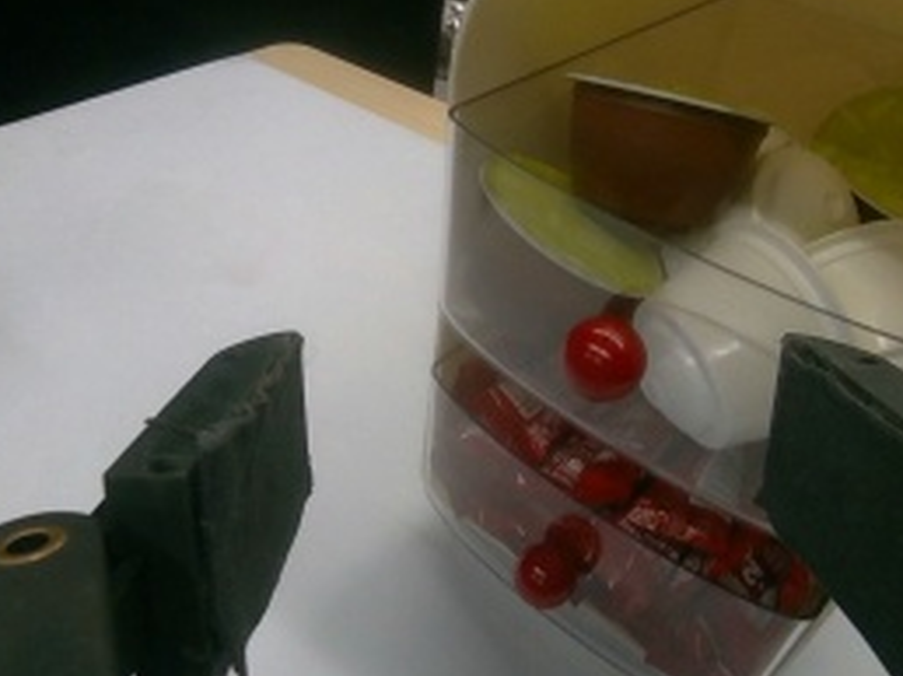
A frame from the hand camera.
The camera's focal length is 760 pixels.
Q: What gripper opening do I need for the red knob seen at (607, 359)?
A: Just about 1.6 cm.
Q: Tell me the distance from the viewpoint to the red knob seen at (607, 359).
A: Looks like 14.9 cm.
